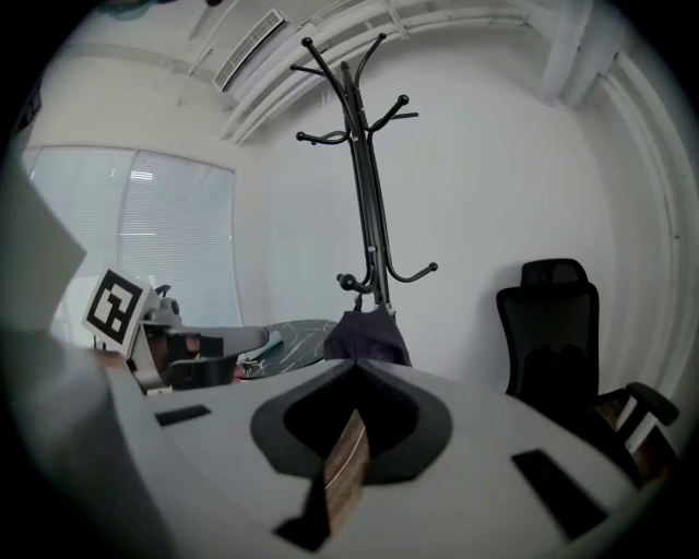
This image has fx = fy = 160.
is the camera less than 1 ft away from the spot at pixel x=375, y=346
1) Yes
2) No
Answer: 1
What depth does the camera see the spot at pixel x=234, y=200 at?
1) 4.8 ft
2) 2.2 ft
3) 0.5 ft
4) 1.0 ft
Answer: 1
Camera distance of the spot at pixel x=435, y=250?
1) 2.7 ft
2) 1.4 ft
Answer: 1
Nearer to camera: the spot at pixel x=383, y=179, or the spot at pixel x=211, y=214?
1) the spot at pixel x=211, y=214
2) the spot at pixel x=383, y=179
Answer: 2
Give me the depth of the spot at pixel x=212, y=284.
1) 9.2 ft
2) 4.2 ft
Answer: 2
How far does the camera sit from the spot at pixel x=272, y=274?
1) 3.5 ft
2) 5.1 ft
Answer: 2
